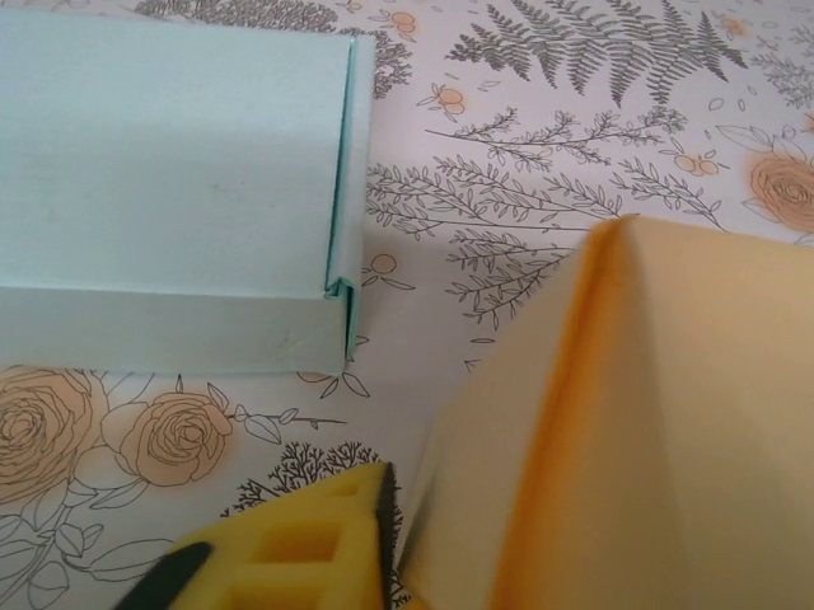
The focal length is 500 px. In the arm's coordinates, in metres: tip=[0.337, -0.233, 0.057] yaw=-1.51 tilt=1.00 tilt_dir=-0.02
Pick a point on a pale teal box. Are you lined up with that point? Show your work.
Pale teal box: at (185, 159)
Spot straight below the gripper: (399, 519)
Error right in the image ≈ -0.061 m
Error up in the image ≈ 0.081 m
Image right, in the arm's axes = (cos(yaw), sin(yaw)) = (cos(-1.51), sin(-1.51)) = (0.061, -0.998)
Image up, in the arm's axes = (-sin(yaw), cos(yaw)) = (0.998, 0.061)
Move = error right × image right + error up × image up = -0.061 × (0.061, -0.998) + 0.081 × (0.998, 0.061) = (0.077, 0.066) m
New position = tip + move = (0.337, -0.233) + (0.077, 0.066) = (0.414, -0.167) m
Distance to move = √(0.077² + 0.066²) = 0.101 m
Lined up (within 0.02 m)? 0.101 ≥ 0.02, so no
